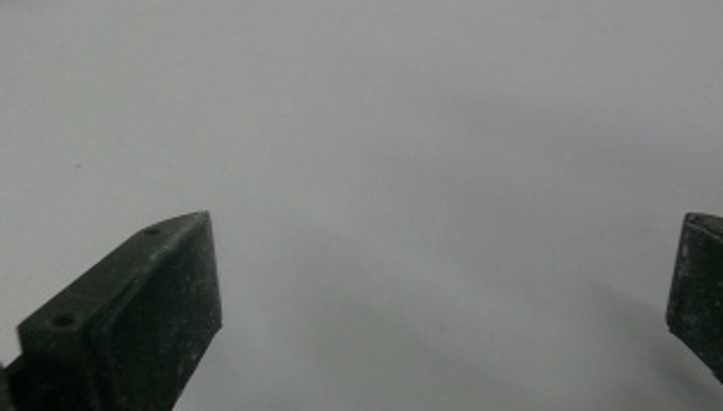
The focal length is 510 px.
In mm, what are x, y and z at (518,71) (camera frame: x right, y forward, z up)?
(46, 145, 39)

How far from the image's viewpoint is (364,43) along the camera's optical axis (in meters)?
0.163

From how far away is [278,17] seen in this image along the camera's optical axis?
17.9 cm

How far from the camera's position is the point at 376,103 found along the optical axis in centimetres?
14.9

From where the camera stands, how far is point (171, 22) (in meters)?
0.189

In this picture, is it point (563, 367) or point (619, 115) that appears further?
point (619, 115)

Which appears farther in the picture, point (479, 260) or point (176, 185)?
point (176, 185)

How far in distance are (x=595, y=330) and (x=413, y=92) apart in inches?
3.23

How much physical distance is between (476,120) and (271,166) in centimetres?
5.9

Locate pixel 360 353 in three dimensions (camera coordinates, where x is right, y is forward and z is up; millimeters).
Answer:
(0, 111, -32)

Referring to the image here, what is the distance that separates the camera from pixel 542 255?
0.115m

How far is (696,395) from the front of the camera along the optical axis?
0.308 ft

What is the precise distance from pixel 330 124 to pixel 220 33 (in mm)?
62

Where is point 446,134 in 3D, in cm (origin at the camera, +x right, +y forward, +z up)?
(2.4, 13.9, 2.0)

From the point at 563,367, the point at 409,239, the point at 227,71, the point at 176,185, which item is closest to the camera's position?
the point at 563,367

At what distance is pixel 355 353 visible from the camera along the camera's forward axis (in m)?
0.111

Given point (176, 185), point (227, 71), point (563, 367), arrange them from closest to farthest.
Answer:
1. point (563, 367)
2. point (176, 185)
3. point (227, 71)

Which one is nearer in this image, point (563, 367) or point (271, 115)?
point (563, 367)

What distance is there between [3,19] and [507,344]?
0.226m

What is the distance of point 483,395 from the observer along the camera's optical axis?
102 millimetres

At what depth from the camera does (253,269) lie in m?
0.128
